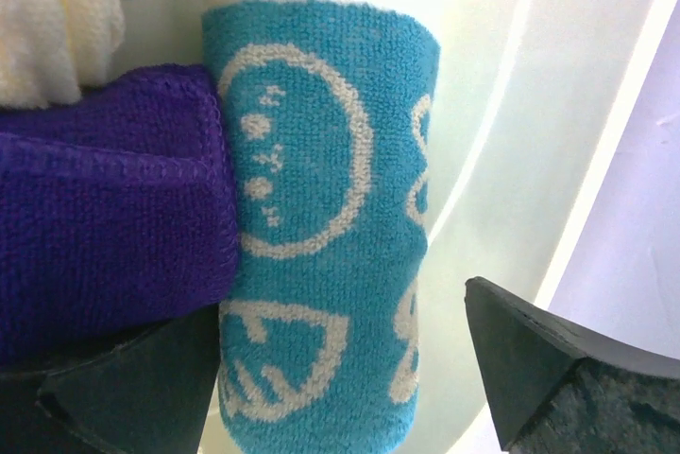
The gap from the gripper tips to the yellow towel at (29, 47) is around 10.9 centimetres.
To be in line with the purple towel at (91, 229), the fingertips should slide 4.6 centimetres to the left.
Laterally, the teal towel at (321, 66) lies away from the gripper tips by 0.5 centimetres to the left.
